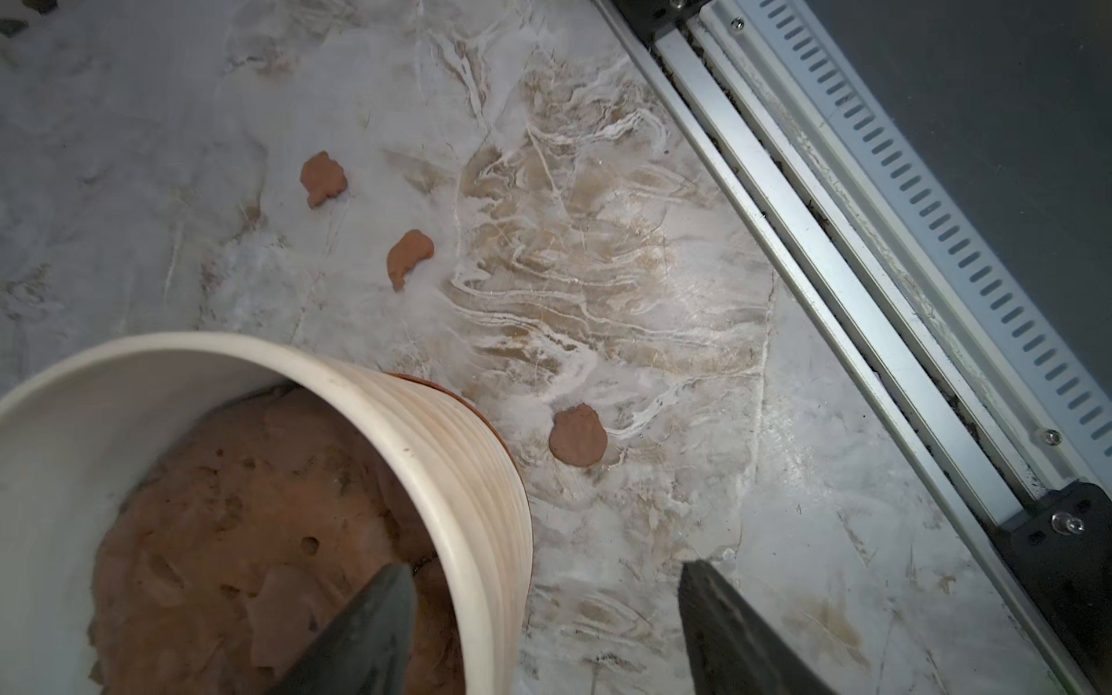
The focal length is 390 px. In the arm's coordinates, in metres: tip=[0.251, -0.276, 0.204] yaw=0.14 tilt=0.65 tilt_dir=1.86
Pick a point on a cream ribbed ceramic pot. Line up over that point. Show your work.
Cream ribbed ceramic pot: pixel (94, 418)
Going straight down, the gripper lands at: (578, 486)
Error right in the image ≈ -0.170 m
Error up in the image ≈ 0.041 m
Image right, in the arm's axes = (cos(yaw), sin(yaw)) = (cos(0.14), sin(0.14)) = (0.990, 0.140)
Image up, in the arm's axes = (-sin(yaw), cos(yaw)) = (-0.140, 0.990)
Move = error right × image right + error up × image up = -0.170 × (0.990, 0.140) + 0.041 × (-0.140, 0.990) = (-0.174, 0.017) m
New position = tip + move = (0.251, -0.276) + (-0.174, 0.017) = (0.077, -0.259) m
Distance to move = √((-0.174)² + 0.017²) = 0.175 m
Lined up before moving (within 0.02 m)? 0.175 ≥ 0.02, so no
